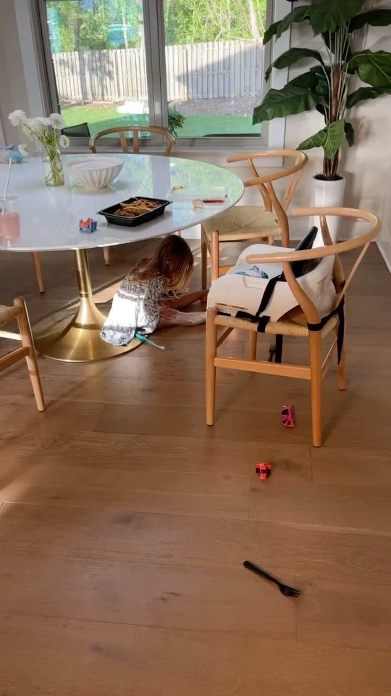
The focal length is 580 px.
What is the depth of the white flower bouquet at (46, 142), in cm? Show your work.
Edge pixels: (18, 109), (63, 185)
Physical size ≈ 36.3 cm
Apparent size = √((63 - 18)² + (185 - 109)²) = 88 px
Depth = focal length × physical size / apparent size = 580 × 36.3 / 88 = 239.2 cm
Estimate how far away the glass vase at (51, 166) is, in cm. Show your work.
Edge pixels: (50, 147), (54, 186)
Physical size ≈ 17.0 cm
Apparent size = √((54 - 50)² + (186 - 147)²) = 39 px
Depth = focal length × physical size / apparent size = 580 × 17.0 / 39 = 252.8 cm
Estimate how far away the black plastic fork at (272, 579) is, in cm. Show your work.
Edge pixels: (243, 564), (298, 596)
Physical size ≈ 17.2 cm
Apparent size = √((298 - 243)² + (596 - 564)²) = 64 px
Depth = focal length × physical size / apparent size = 580 × 17.2 / 64 = 155.9 cm
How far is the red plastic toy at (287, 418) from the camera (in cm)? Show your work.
Edge pixels: (288, 405), (288, 428)
Physical size ≈ 8.5 cm
Apparent size = 428 - 405 = 23 px
Depth = focal length × physical size / apparent size = 580 × 8.5 / 23 = 214.3 cm
